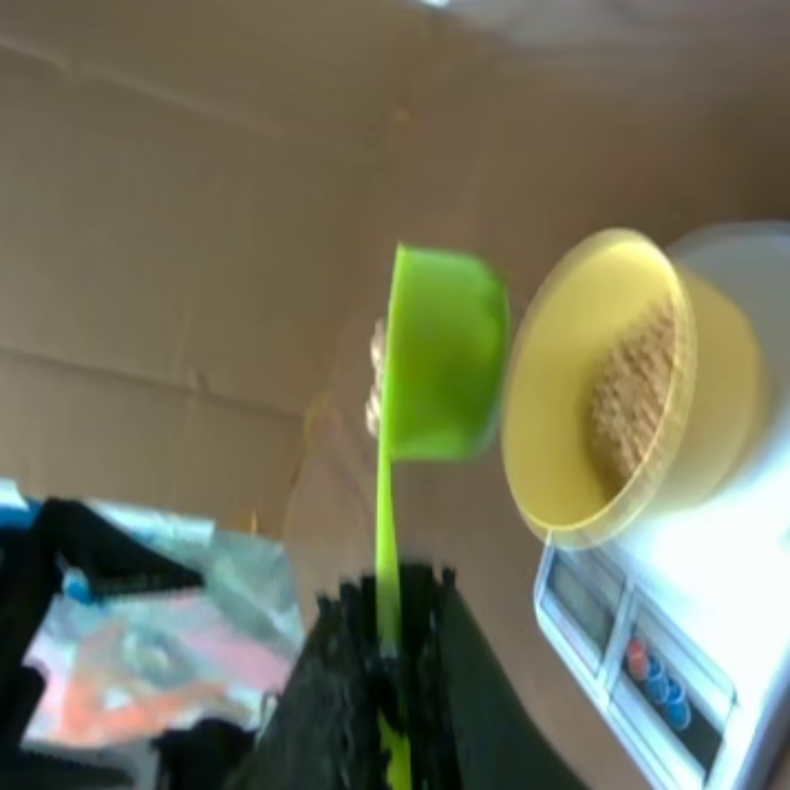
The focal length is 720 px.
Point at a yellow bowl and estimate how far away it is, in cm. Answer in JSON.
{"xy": [612, 279], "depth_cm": 30.3}
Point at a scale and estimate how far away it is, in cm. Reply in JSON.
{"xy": [696, 614], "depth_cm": 27.8}
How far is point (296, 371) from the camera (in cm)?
108.0
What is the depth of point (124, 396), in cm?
104.5
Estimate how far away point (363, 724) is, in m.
0.067
